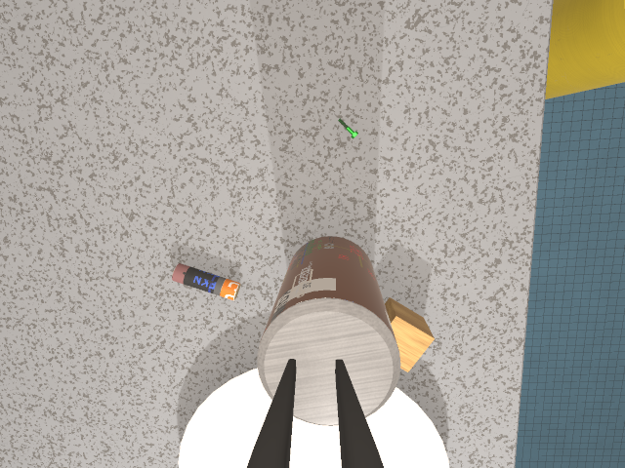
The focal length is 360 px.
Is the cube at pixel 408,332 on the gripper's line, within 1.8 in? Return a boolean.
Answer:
false
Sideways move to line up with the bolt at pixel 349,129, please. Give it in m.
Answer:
0.02 m to the right or so.
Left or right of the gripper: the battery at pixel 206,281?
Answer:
Left, I think.
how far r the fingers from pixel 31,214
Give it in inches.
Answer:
11 in from the fingertips.
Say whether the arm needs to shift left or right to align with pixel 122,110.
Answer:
Looks like left.
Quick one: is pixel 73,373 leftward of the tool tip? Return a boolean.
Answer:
true
